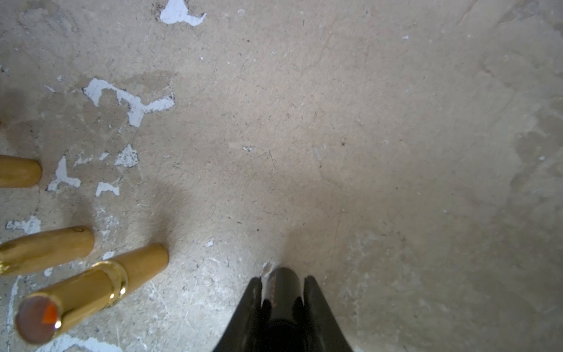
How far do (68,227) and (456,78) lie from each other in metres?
0.27

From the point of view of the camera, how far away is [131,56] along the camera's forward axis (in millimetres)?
133

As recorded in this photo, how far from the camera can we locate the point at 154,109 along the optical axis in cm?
13.0

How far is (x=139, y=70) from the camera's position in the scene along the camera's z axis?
0.13 metres

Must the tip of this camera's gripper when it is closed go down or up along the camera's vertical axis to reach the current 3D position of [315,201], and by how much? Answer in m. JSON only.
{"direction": "up", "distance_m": 0.035}

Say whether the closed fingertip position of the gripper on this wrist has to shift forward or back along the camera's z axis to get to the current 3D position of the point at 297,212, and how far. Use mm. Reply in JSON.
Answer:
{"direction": "forward", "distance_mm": 28}

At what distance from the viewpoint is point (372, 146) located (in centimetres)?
12.5

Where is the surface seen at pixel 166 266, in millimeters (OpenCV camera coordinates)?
(-71, 53, 123)

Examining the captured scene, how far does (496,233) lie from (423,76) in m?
0.10

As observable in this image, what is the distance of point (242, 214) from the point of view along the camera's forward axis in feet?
0.41

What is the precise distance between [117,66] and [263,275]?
0.16 metres

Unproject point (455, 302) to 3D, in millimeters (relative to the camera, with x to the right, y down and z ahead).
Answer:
(104, 70, 117)

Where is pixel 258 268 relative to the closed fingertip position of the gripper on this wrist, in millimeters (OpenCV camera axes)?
(-14, 3, 26)

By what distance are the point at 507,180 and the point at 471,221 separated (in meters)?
0.03

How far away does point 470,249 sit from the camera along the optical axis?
0.12 meters

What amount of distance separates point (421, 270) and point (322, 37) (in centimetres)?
15.0

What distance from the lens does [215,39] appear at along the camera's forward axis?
5.22 inches

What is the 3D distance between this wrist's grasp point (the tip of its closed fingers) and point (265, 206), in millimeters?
44

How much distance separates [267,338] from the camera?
0.07 metres

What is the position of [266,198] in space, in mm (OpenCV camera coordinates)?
(-9, 13, 124)

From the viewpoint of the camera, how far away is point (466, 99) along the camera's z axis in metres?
0.12

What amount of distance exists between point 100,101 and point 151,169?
57 mm
